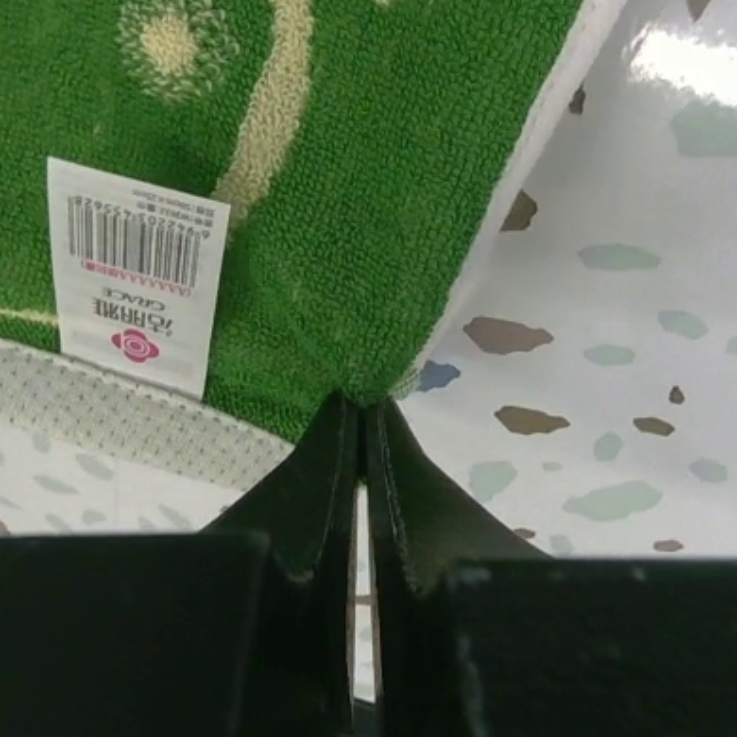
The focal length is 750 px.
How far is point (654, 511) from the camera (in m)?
0.21
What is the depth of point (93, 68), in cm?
13.3
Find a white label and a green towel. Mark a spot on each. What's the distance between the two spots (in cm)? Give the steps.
White label: at (138, 248), depth ≈ 13.0 cm
Green towel: at (310, 40), depth ≈ 12.4 cm
Difference across the image ≈ 4.6 cm
Depth difference = 13.0 - 12.4 = 0.6 cm
Distance = √(difference across the image² + depth difference²) = √(4.6² + 0.6²) = 4.6 cm
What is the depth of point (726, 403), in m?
0.18
